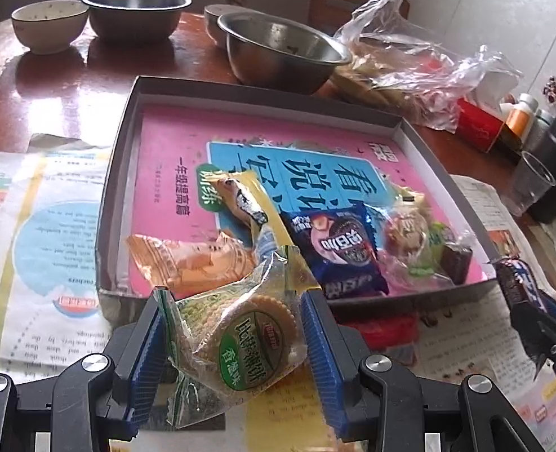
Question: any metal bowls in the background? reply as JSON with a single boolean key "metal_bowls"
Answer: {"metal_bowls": true}

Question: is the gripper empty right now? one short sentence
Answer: No, it's holding a clear-wrapped snack with a green label.

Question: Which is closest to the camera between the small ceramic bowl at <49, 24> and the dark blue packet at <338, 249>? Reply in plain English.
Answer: The closer one is the dark blue packet.

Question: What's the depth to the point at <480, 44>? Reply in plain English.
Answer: 0.863 meters or so.

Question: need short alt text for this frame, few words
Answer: Gripper holding wrapped snack over a tray

